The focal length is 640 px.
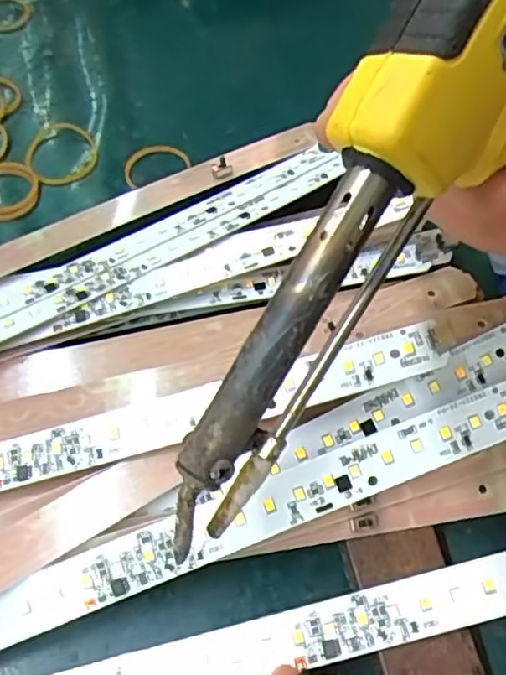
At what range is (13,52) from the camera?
0.362 meters

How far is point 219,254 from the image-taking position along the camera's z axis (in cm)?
25.5

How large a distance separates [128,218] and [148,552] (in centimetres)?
14.8

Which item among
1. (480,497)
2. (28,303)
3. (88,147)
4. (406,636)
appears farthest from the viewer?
(88,147)

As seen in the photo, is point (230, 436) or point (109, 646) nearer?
point (230, 436)

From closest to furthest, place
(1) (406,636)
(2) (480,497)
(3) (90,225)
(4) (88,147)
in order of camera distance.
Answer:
(1) (406,636), (2) (480,497), (3) (90,225), (4) (88,147)

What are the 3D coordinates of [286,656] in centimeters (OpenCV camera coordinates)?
(1.0, 9.6, 19.1)

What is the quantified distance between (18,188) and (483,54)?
23.1 cm

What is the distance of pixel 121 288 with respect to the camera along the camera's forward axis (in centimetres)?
25.0

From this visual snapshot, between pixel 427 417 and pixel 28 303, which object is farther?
pixel 28 303

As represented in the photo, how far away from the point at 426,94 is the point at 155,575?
153mm

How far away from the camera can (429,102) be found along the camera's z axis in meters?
0.136

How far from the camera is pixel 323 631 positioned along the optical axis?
193 millimetres

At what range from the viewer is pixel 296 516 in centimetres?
19.8

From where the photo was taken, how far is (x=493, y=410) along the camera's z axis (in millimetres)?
200

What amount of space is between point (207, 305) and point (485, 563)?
5.21 inches

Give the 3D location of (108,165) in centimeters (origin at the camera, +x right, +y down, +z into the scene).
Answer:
(-7.0, -8.4, 31.3)

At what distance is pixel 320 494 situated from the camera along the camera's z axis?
19.8cm

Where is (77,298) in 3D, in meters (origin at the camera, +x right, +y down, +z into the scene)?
(-0.068, -0.015, 0.249)

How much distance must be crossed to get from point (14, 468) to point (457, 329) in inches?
6.20

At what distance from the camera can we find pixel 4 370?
0.242 metres

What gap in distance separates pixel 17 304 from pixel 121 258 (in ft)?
0.146

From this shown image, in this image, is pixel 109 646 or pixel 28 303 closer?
pixel 109 646
